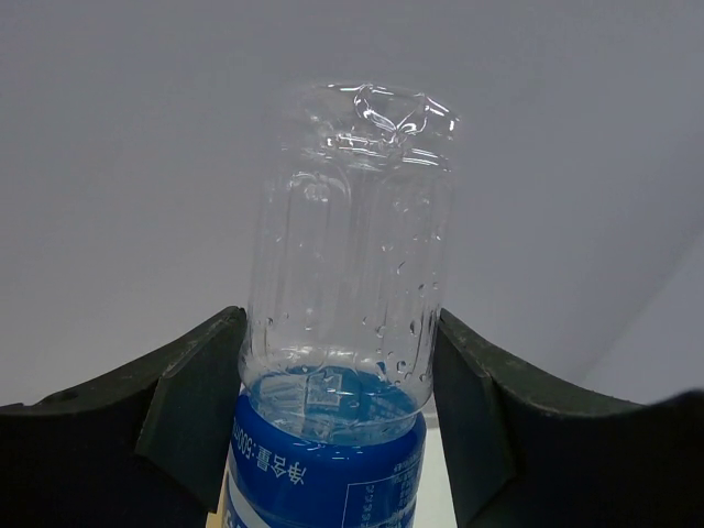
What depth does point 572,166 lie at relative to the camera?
0.583 metres

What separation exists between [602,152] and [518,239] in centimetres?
15.9

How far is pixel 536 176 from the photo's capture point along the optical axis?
0.574 metres

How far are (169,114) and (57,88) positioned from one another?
88 mm

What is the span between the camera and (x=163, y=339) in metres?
0.541

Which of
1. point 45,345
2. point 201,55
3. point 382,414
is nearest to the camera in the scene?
point 382,414

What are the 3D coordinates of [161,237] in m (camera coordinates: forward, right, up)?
(0.463, -0.209, 0.036)

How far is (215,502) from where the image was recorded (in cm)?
11.4

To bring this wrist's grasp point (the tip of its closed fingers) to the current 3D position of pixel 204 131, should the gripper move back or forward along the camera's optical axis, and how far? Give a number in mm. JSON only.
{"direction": "forward", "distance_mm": 267}

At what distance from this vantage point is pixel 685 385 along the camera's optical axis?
0.750 metres

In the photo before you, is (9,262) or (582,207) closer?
(9,262)

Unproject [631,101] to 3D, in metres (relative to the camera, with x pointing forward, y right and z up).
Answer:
(0.544, 0.354, 0.215)

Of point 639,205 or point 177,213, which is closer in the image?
point 177,213

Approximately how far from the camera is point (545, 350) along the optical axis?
0.831 meters

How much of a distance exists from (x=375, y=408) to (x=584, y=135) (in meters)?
0.568

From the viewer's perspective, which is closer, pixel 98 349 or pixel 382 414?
pixel 382 414

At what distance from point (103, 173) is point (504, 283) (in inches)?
22.14

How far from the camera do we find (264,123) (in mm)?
429

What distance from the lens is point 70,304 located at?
1.555ft

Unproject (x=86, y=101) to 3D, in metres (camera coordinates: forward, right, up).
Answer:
(0.371, -0.234, 0.147)

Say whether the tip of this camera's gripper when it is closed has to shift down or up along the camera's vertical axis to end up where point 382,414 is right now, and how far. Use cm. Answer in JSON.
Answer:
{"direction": "down", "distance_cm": 2.5}

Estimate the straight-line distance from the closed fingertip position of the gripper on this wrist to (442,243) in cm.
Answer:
45.4

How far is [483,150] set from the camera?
1.720 ft

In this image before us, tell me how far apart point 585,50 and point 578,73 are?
2.4cm

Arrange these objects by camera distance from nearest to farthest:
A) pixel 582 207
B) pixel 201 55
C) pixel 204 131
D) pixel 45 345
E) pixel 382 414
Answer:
pixel 382 414
pixel 201 55
pixel 204 131
pixel 45 345
pixel 582 207

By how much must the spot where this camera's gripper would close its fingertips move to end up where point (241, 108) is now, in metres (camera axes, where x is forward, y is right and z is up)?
(0.265, -0.104, 0.173)

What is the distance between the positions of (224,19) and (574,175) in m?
0.482
